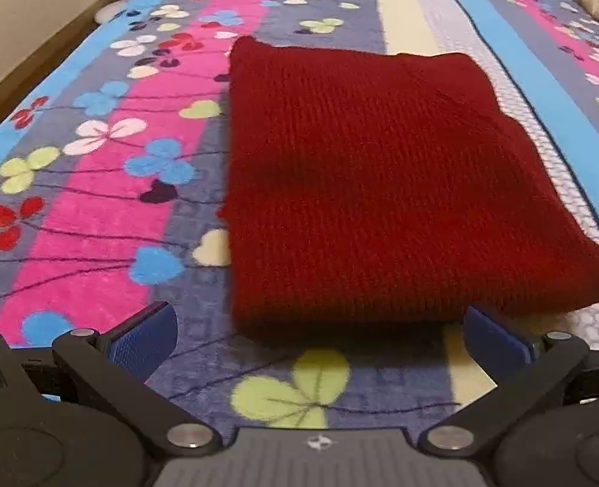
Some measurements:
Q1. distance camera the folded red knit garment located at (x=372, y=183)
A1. Roughly 294 millimeters from the viewpoint.

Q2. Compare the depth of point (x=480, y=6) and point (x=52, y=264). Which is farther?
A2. Point (x=480, y=6) sits farther back.

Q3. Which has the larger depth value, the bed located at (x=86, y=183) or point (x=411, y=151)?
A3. The bed located at (x=86, y=183) lies farther out.

